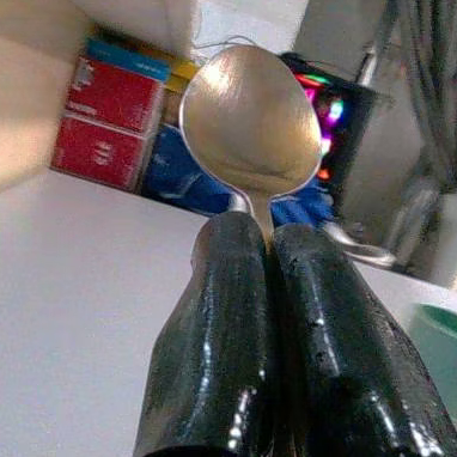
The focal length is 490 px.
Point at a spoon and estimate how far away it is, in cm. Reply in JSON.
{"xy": [250, 128], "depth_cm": 13.1}
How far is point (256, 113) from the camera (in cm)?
13.2
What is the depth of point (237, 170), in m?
0.131
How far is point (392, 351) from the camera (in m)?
0.062
